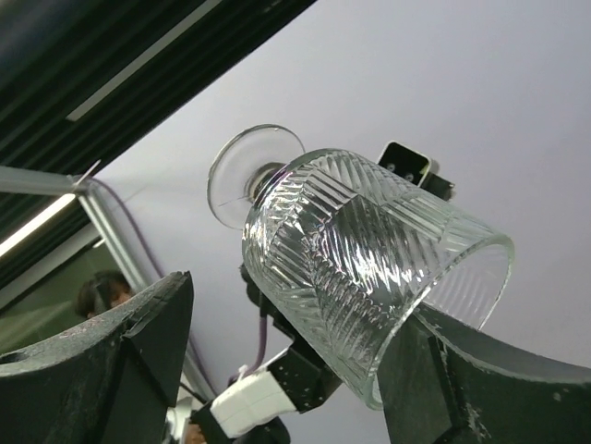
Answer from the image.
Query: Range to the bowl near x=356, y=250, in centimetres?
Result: 11.4 cm
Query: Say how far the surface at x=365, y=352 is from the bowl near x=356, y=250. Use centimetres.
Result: 2.8 cm
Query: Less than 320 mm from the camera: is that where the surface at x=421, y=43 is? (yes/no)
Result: No
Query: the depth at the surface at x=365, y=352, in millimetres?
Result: 109 mm
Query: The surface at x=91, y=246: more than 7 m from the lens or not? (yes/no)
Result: No
